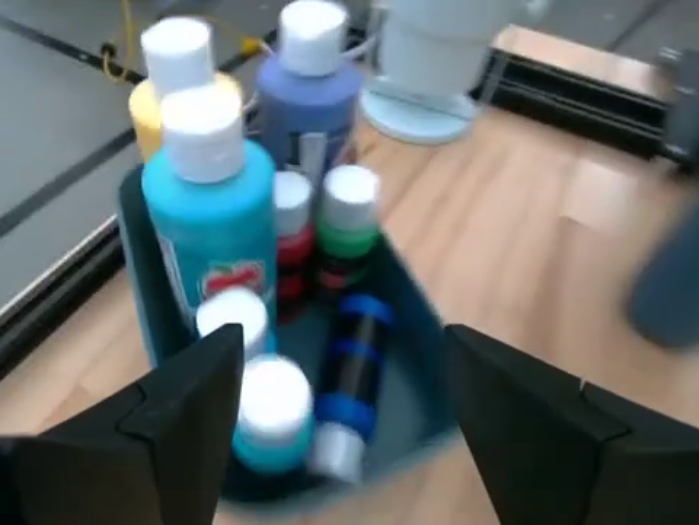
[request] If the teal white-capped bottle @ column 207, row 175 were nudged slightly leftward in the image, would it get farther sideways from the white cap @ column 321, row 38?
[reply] yes
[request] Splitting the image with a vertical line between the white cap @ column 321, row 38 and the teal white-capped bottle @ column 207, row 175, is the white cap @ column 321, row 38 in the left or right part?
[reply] right
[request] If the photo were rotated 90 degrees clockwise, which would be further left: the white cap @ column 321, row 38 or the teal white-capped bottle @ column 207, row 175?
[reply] the teal white-capped bottle
